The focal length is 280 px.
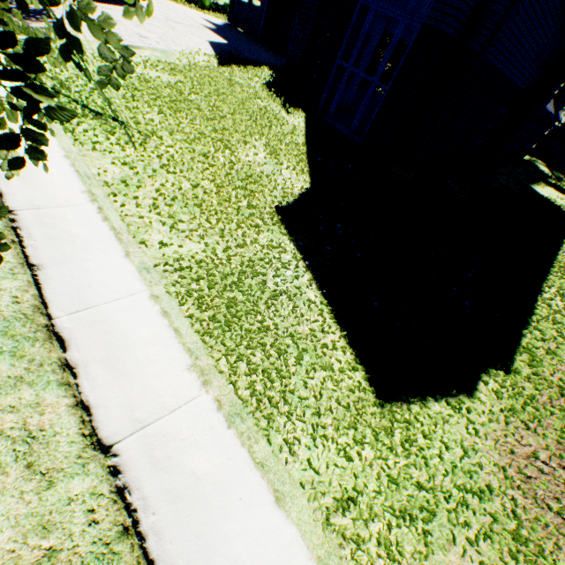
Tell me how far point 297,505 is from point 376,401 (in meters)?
1.88

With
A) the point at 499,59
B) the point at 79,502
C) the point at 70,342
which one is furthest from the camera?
the point at 499,59

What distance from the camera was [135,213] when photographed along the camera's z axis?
533 cm

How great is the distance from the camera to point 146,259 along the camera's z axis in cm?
468

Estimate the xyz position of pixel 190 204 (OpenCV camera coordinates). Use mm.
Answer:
(-1981, -1678, 6066)

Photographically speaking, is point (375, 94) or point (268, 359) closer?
point (268, 359)

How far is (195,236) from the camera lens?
554 centimetres

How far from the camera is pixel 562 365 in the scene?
5.69 meters

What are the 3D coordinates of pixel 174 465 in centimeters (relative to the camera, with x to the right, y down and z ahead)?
(-112, 190, 293)

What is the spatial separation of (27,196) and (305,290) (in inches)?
197

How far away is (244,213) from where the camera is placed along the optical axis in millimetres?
6539

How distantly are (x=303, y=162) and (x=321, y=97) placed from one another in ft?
14.8

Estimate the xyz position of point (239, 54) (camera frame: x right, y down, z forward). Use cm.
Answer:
(-223, -1190, 1473)

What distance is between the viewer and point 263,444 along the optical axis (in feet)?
11.1

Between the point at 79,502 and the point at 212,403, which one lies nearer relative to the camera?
the point at 79,502

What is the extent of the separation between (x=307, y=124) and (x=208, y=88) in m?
3.90

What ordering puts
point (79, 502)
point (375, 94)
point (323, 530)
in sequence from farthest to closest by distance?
point (375, 94), point (323, 530), point (79, 502)

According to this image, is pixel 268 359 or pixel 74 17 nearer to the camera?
pixel 74 17

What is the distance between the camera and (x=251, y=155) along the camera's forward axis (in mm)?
8336

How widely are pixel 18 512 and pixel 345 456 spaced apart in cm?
329

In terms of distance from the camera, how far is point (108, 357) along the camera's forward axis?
342cm

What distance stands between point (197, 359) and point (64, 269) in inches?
91.2

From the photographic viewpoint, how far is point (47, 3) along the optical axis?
1.08m
